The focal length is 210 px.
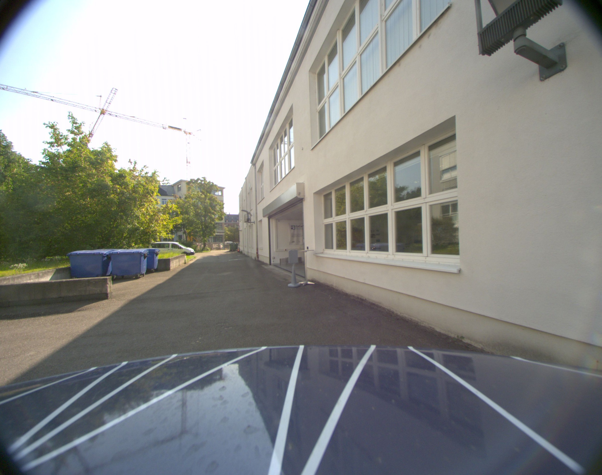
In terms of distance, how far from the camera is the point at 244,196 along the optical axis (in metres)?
26.8

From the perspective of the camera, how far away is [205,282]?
9134 millimetres

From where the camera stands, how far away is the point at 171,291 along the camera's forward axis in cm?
747

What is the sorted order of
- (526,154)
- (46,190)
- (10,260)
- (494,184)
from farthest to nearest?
(46,190)
(10,260)
(494,184)
(526,154)

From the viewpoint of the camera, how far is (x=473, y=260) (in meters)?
2.65

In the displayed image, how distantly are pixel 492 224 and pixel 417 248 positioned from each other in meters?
7.43

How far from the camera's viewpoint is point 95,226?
12215 mm

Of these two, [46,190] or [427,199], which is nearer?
[427,199]

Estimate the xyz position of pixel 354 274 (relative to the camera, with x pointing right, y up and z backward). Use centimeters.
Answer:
(124, -83, -505)

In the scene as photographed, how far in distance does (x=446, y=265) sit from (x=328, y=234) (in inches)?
174

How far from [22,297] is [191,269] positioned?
8.61 m

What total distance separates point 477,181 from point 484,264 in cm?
101

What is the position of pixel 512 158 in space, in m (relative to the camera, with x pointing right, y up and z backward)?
(2.26, 0.88, -2.27)

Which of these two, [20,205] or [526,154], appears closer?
[526,154]

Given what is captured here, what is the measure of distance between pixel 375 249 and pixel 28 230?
1818cm

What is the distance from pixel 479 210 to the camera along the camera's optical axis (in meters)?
2.57

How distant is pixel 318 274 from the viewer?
22.9 ft

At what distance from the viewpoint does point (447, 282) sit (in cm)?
292

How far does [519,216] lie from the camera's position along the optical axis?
223cm

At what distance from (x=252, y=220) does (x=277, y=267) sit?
8262 millimetres

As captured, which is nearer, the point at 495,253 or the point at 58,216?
the point at 495,253

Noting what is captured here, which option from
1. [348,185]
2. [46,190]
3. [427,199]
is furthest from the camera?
[46,190]

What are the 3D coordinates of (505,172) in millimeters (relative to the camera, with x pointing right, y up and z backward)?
(2240, 736, -2325)
